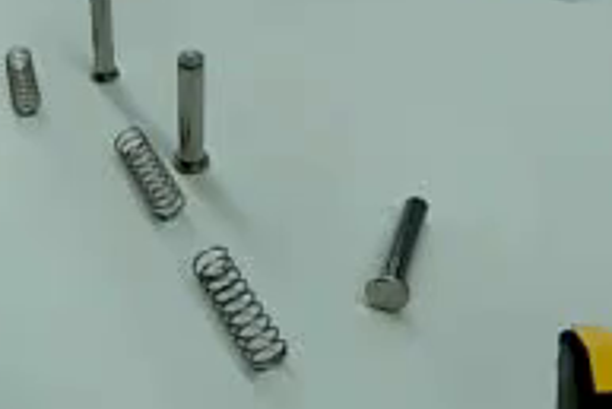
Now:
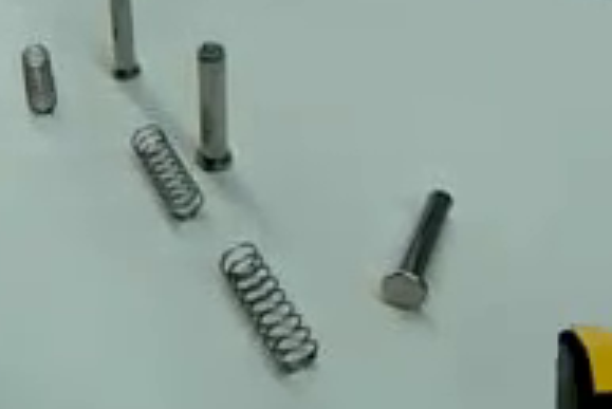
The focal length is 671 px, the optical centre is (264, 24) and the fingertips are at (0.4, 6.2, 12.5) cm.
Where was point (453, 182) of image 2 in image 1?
[429, 187]
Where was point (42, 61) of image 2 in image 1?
[25, 64]
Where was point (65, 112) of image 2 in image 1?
[47, 114]
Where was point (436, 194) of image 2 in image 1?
[412, 201]
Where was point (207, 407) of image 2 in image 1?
out of view
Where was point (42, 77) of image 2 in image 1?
[25, 80]
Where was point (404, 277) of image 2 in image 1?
[387, 281]
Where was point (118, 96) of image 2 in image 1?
[100, 99]
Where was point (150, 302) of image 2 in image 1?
[134, 304]
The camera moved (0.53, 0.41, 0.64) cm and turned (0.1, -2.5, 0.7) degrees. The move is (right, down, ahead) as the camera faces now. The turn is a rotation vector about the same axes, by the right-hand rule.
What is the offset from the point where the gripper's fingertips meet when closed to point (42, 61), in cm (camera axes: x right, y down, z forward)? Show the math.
Same point in image 1: (25, 64)
Lens distortion: too large to triangulate
Estimated depth: about 33.4 cm
Right of the camera: about -11.5 cm
Down from the camera: about 1.9 cm
From the fingertips = (right, down, depth) - fingertips = (-11.5, 1.9, 33.4) - (0.4, 6.2, 12.5) = (-11.9, -4.3, 20.9) cm
Would closing now pinch that exact spot? no
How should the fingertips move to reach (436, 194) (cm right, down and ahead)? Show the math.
Same point in image 1: (412, 201)
Lens distortion: small
Corrected for the turn = (412, 201) rotated by (-0.1, 2.5, -0.7) degrees = (445, 202)
Shift in x = 445 - 436 = 9 px, too small to triangulate
Estimated depth: about 26.6 cm
Right of the camera: about 7.1 cm
Down from the camera: about 7.1 cm
From the fingertips = (right, down, depth) - fingertips = (7.1, 7.1, 26.6) - (0.4, 6.2, 12.5) = (6.7, 0.9, 14.1) cm
Would closing now pinch that exact spot? no
